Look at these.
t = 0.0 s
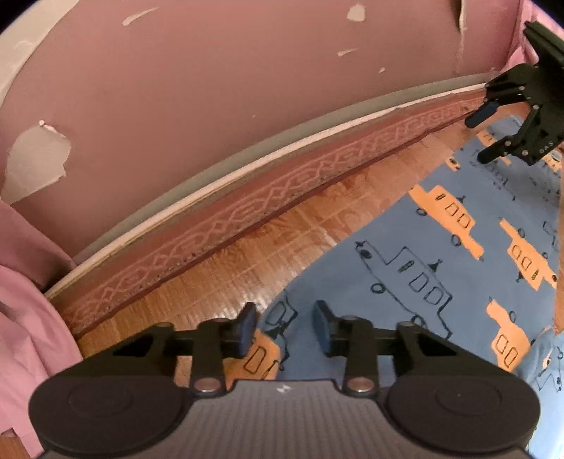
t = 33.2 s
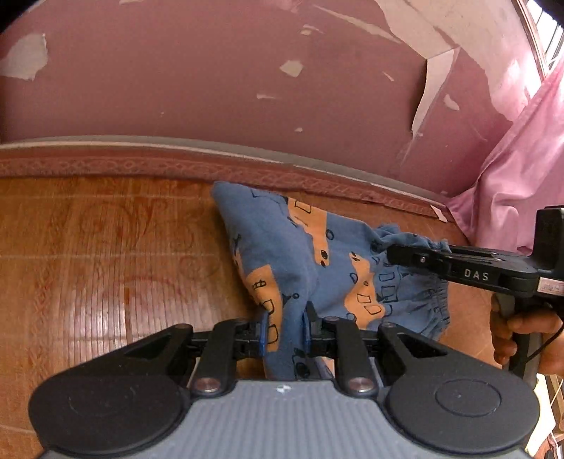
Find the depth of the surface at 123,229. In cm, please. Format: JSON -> {"value_cm": 18.7}
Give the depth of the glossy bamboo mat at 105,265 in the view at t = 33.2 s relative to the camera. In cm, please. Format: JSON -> {"value_cm": 16.1}
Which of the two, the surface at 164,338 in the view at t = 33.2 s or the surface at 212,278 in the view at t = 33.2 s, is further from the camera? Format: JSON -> {"value": "surface at 212,278 in the view at t = 33.2 s"}
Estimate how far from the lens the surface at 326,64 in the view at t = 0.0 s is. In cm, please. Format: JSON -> {"value_cm": 27.6}
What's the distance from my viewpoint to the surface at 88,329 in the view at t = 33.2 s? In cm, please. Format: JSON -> {"value_cm": 12.8}
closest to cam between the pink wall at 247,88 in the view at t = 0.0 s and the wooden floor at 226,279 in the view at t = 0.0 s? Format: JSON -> {"value": "wooden floor"}
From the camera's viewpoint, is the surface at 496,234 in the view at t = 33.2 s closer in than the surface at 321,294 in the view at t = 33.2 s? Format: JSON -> {"value": false}
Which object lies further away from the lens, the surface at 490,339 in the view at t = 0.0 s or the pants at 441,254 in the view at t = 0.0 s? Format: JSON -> {"value": "pants at 441,254 in the view at t = 0.0 s"}
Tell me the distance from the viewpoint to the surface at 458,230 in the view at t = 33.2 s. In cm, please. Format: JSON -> {"value_cm": 55.2}
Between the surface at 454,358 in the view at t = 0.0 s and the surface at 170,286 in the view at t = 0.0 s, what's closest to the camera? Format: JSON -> {"value": "surface at 454,358 in the view at t = 0.0 s"}
